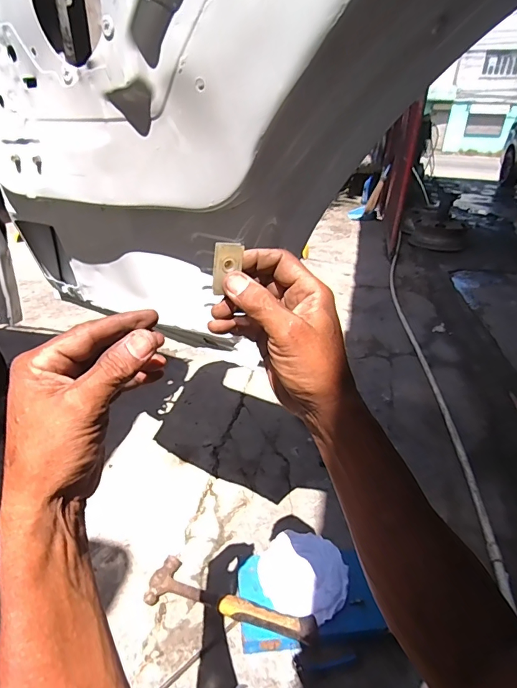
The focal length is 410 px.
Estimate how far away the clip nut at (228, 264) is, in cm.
31.2
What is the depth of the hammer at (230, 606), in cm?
72.3
